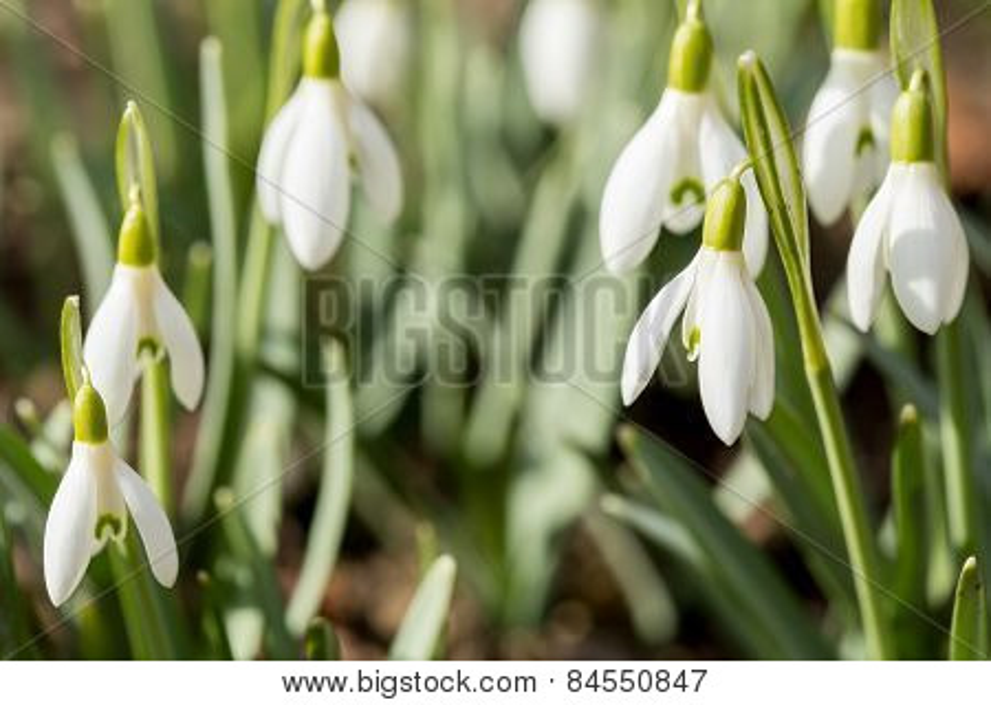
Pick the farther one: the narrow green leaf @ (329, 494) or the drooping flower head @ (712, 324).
the narrow green leaf
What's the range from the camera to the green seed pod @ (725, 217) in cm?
25.3 centimeters
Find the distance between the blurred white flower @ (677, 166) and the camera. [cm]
27.4 centimeters
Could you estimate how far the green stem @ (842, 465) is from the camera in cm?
26.9 centimeters
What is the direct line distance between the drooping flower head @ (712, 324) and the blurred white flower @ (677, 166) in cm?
2.6 centimeters
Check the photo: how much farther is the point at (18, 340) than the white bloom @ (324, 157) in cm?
11.3 centimeters
